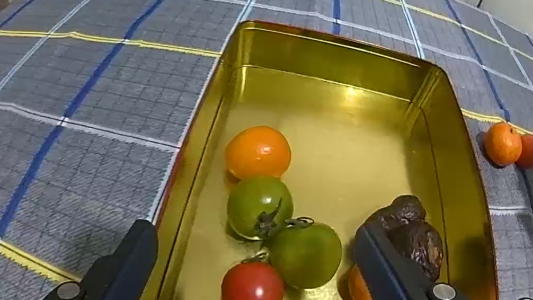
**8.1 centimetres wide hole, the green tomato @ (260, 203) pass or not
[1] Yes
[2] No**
1

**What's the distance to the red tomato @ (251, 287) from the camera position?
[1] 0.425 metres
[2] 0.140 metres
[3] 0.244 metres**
2

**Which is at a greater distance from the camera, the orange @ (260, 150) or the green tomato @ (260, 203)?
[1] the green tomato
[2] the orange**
2

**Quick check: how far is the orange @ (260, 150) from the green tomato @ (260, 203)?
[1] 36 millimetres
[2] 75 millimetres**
1

